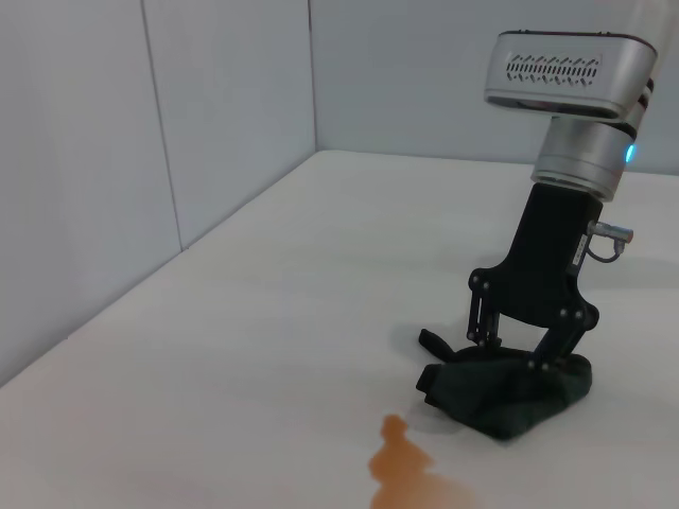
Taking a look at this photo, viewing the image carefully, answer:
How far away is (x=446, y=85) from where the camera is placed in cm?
92.2

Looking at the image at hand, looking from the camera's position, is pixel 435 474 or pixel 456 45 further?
pixel 456 45

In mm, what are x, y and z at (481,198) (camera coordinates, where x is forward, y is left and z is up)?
(833, -191, 75)

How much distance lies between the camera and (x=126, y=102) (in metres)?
0.597

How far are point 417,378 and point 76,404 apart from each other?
259 mm

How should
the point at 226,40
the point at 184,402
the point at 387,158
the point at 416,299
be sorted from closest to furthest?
the point at 184,402, the point at 416,299, the point at 226,40, the point at 387,158

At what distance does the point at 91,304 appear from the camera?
0.598 m

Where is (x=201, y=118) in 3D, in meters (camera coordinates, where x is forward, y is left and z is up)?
(0.712, 0.144, 0.153)

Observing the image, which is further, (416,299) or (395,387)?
(416,299)

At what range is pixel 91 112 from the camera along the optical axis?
0.558 meters

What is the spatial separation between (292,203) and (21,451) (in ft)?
1.543

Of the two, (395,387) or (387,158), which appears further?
(387,158)

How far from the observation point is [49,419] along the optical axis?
1.557 feet

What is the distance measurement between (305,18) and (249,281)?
1.493 ft

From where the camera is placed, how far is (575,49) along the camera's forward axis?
1.247ft

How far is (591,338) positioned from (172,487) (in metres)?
0.355

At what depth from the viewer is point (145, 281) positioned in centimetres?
65.9

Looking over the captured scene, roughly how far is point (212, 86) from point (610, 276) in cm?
46.6

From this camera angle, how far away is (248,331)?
1.874 feet

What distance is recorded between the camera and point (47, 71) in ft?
1.664

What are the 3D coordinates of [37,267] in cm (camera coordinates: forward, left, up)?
(53.2, 24.1, -0.9)

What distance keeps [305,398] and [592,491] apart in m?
0.203

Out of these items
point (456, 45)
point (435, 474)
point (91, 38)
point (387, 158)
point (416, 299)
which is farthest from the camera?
point (387, 158)
